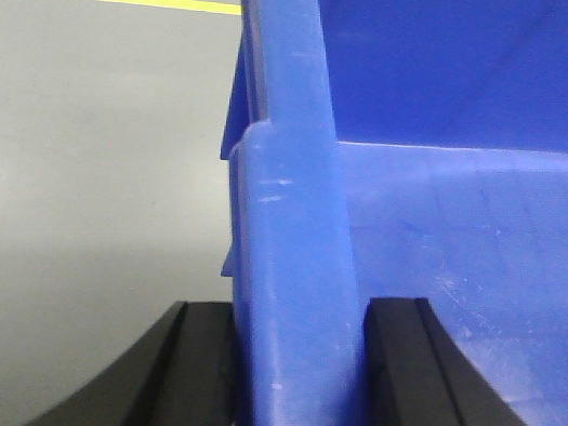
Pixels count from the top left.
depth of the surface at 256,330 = 9.2 cm.
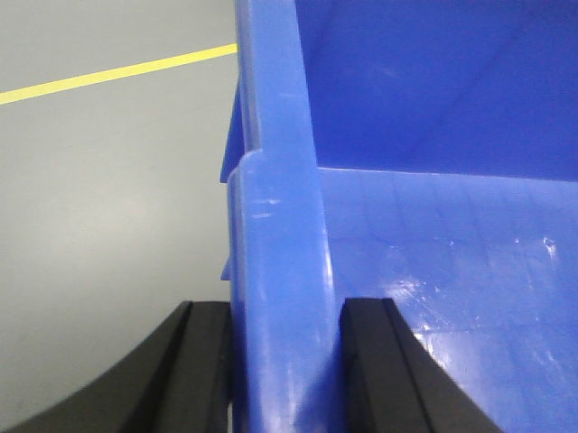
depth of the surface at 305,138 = 11.6 cm.
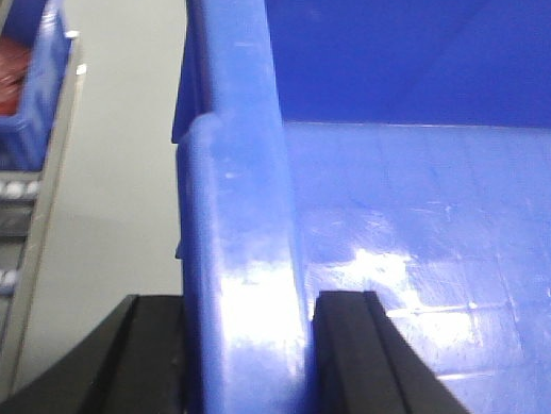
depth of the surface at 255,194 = 10.9 cm.
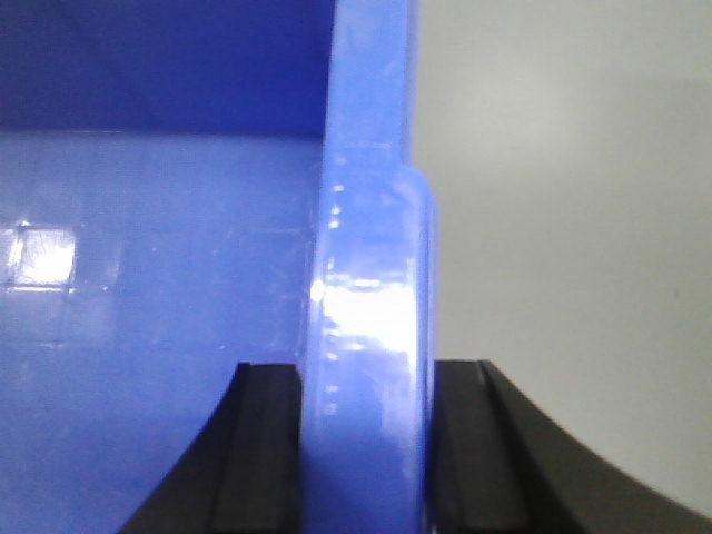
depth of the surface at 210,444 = 8.5 cm.
